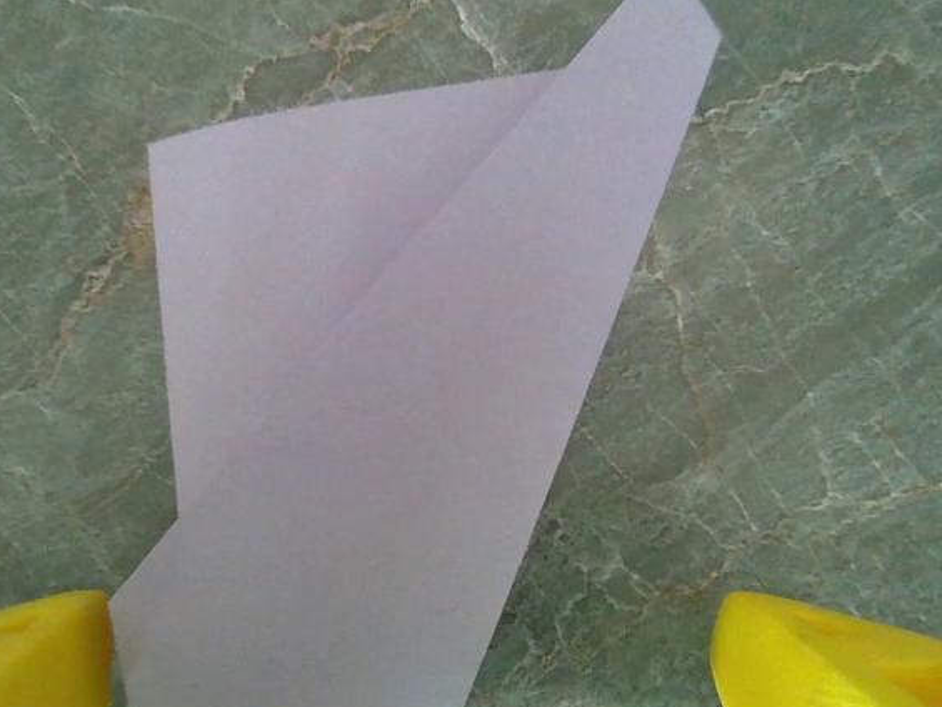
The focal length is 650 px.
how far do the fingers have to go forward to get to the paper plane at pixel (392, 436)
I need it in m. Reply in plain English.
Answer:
In the gripper's forward direction, the gap from the tips to the paper plane at pixel (392, 436) measures 0.026 meters.
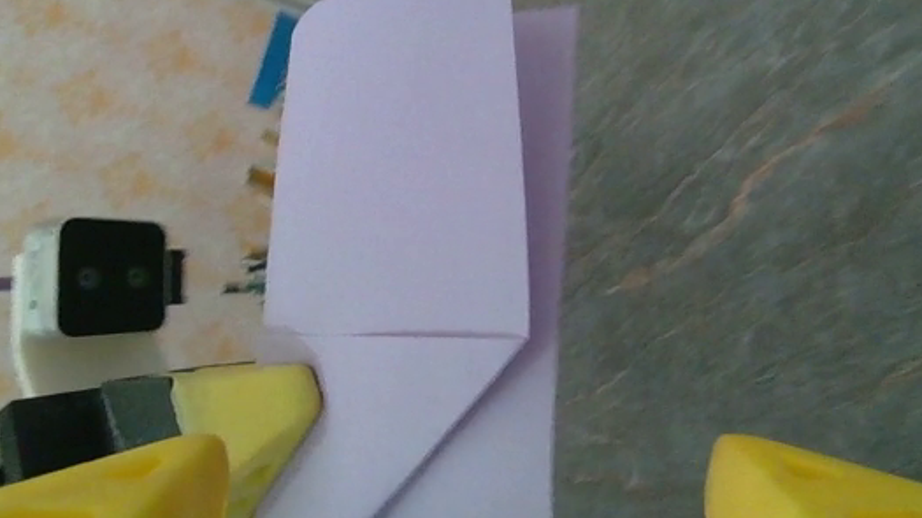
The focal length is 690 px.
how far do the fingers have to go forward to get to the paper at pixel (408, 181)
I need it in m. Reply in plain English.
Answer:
In the gripper's forward direction, the gap from the tips to the paper at pixel (408, 181) measures 0.104 meters.
